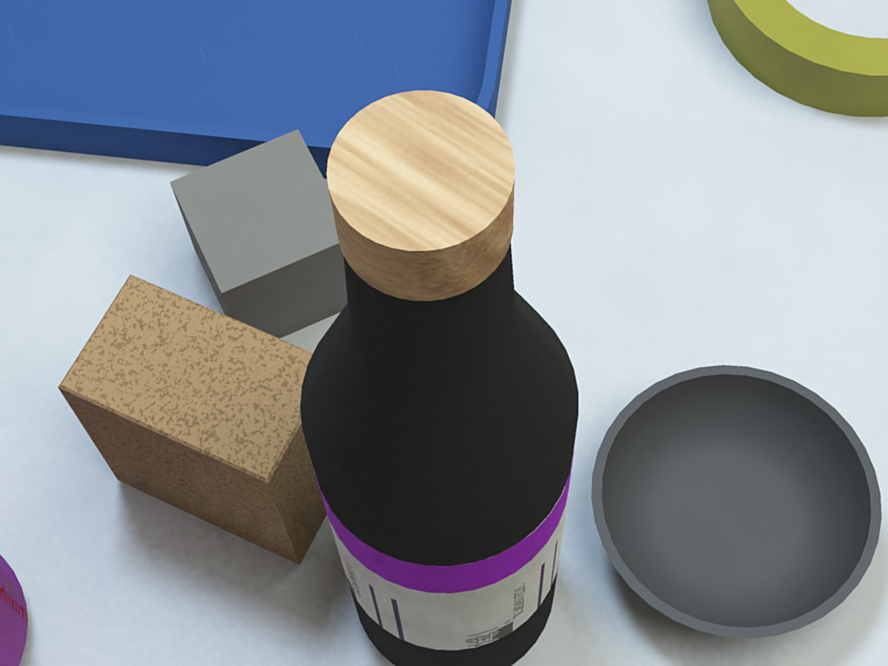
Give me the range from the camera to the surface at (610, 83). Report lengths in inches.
20.6 inches
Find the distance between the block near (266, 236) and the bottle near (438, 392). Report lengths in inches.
7.2 inches
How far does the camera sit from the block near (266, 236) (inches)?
17.7 inches
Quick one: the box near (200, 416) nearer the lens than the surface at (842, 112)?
yes
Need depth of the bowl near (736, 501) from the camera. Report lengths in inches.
17.7 inches
